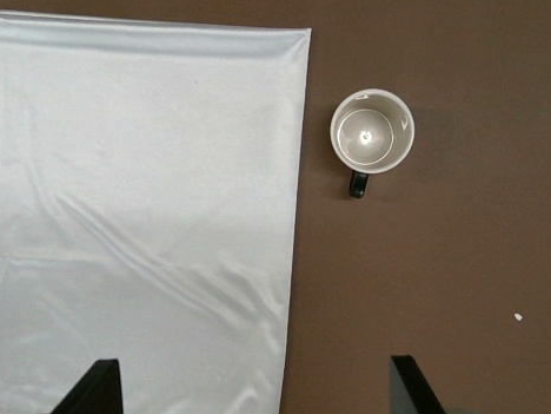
> Let me know the depth of the spot at column 492, row 96. Roughly is fine.
Its depth is about 58 cm.
> The spot at column 278, row 278 is how far from the camera? Roughly is fine.
About 60 cm from the camera.
> Check: the spot at column 200, row 380 nearer than 40 cm to camera?
No.
> How far away from the viewer does the spot at column 386, row 111 sit? Roughly is fine.
That's 58 cm.
> Tell me the distance from the viewpoint to the spot at column 324, row 156. Roughly is fine.
Somewhere near 61 cm.
> At what distance from the camera does the spot at column 382, row 185 appear? Roughly is fine.
Approximately 59 cm.
